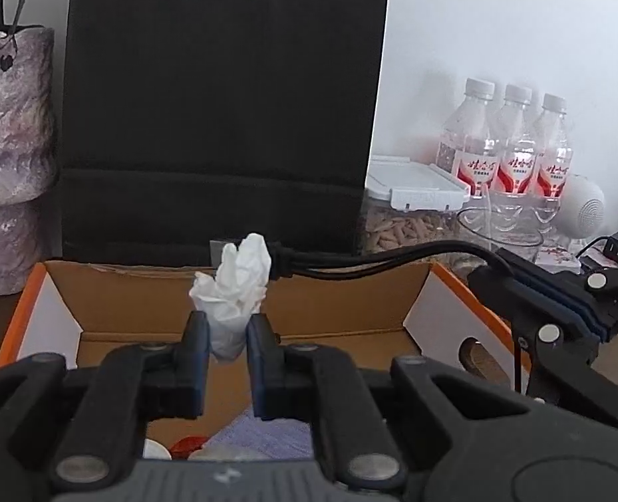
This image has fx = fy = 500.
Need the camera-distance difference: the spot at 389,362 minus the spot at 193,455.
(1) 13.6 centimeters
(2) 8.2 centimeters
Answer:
(1) 13.6 centimeters
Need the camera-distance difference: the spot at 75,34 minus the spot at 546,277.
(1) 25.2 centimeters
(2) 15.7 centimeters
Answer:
(2) 15.7 centimeters
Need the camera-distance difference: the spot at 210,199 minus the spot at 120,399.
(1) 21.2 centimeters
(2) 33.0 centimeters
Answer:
(2) 33.0 centimeters
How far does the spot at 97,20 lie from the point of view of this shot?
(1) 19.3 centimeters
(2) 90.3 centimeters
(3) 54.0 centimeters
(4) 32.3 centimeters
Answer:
(4) 32.3 centimeters
